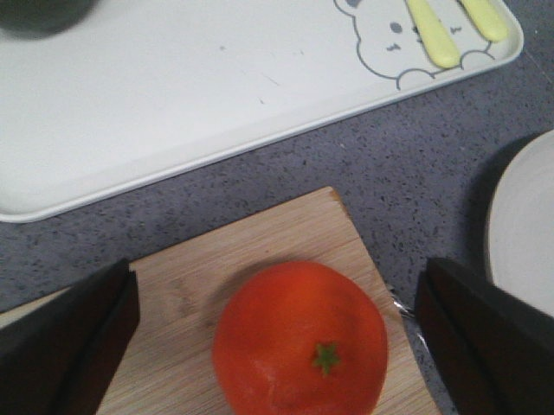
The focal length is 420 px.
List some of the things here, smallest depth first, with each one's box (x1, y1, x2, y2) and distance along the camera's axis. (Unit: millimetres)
1. red tomato: [212, 262, 388, 415], 156 mm
2. wooden cutting board: [99, 188, 439, 415], 195 mm
3. metal utensil: [385, 284, 428, 352], 232 mm
4. white tray: [0, 0, 523, 222], 257 mm
5. white plate: [486, 131, 554, 316], 265 mm
6. yellow-handled utensil: [406, 0, 461, 68], 304 mm
7. yellow-handled utensil: [461, 0, 508, 42], 323 mm

